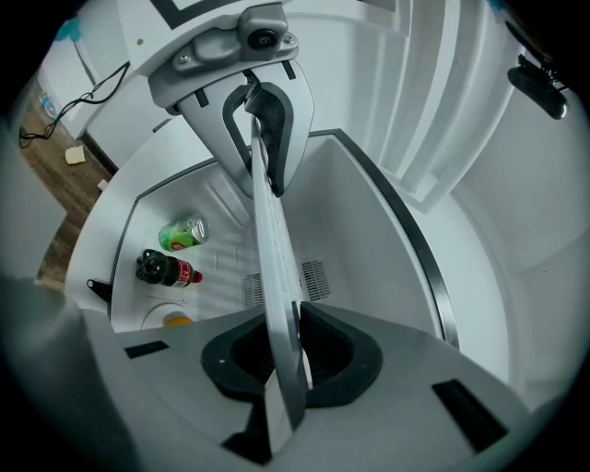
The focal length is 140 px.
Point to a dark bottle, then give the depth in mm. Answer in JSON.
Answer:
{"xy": [167, 269], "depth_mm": 212}

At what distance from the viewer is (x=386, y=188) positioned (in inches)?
5.45

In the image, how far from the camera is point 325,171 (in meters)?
0.256

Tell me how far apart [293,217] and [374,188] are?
0.825 ft

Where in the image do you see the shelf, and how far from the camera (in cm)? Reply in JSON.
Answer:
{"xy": [271, 241], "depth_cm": 8.4}

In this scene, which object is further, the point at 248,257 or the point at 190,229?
the point at 248,257

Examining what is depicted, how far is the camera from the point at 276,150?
10.2 cm

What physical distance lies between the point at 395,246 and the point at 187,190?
33.5 centimetres

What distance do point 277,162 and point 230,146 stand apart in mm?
39

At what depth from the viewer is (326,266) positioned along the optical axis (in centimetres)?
32.6

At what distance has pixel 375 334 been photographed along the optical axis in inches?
2.20

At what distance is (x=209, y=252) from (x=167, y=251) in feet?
0.371

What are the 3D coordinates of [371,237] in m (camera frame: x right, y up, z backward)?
(0.101, -0.002, -0.172)

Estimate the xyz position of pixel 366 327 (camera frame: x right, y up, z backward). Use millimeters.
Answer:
(39, -50, -63)

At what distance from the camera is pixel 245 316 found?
0.075 m

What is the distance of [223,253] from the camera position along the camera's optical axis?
0.352 meters

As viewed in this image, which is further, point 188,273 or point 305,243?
point 305,243

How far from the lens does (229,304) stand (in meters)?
0.297

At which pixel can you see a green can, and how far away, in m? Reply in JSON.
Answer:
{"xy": [182, 233], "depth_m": 0.231}

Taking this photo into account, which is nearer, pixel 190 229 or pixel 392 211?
pixel 392 211
